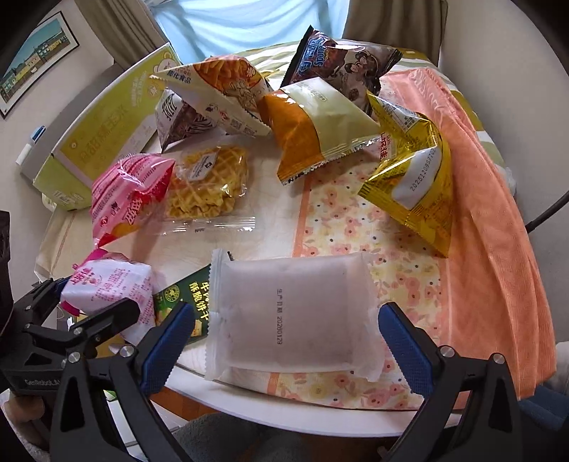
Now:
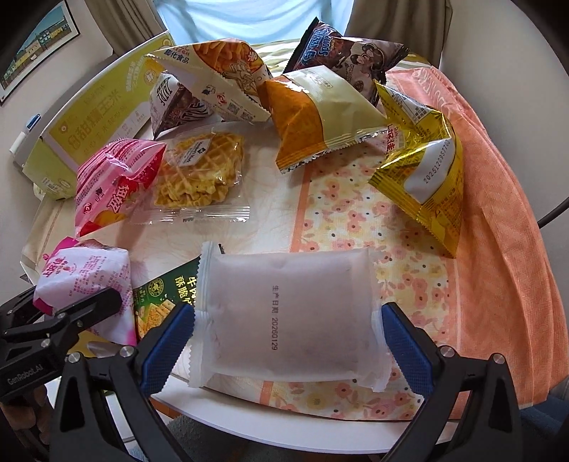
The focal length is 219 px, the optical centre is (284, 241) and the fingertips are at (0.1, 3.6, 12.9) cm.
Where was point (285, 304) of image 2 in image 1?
[288, 304]
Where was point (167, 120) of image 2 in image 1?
[173, 133]
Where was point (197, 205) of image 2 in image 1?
[207, 216]
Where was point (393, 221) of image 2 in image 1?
[387, 225]
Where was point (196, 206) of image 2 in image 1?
[206, 217]
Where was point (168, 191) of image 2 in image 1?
[180, 204]
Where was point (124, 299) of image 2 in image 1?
[146, 309]
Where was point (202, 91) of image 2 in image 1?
[205, 108]
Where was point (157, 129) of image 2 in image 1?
[164, 142]
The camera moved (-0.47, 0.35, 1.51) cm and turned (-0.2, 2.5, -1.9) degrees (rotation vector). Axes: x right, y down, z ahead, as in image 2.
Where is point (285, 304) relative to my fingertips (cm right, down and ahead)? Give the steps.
Same point in image 1: (288, 304)
Lens distortion: small
Without the rotation = (288, 304) rotated by (0.2, -2.5, 1.9) degrees = (276, 303)
Parallax in x = 276 - 285 = -9 px, too small to triangulate
Depth ≈ 9.7 cm
Right of the camera = (x - centre x) * depth / focal length = (285 - 284) * 9.7 / 219 = 0.0 cm
Down from the camera = (y - centre y) * depth / focal length = (304 - 241) * 9.7 / 219 = 2.8 cm
From the fingertips = (right, down, depth) - fingertips = (0.0, 2.8, 9.7) - (0.1, 3.6, 12.9) = (-0.1, -0.8, -3.2) cm
Between the fingers? maybe
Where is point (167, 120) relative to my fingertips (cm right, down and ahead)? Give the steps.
Same point in image 1: (173, 133)
Lens distortion: too large to triangulate
Depth ≈ 19.6 cm
Right of the camera ≈ -13.5 cm
Down from the camera ≈ -14.0 cm
From the fingertips = (right, down, depth) - fingertips = (-13.5, -14.0, 19.6) - (0.1, 3.6, 12.9) = (-13.6, -17.6, 6.7) cm
Between the fingers? no
